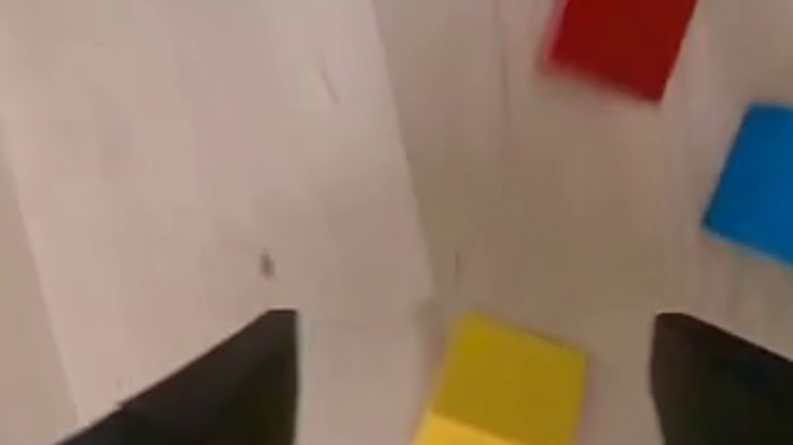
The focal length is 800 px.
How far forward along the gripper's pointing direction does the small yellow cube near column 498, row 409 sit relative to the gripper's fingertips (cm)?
5.2
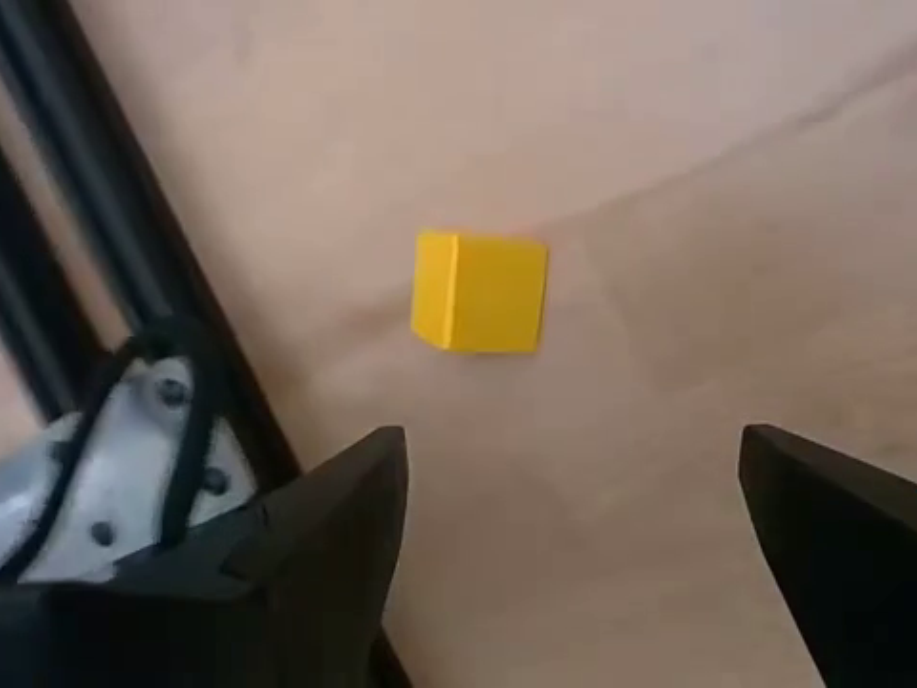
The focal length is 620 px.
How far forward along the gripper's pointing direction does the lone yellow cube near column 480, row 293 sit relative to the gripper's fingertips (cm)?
7.0
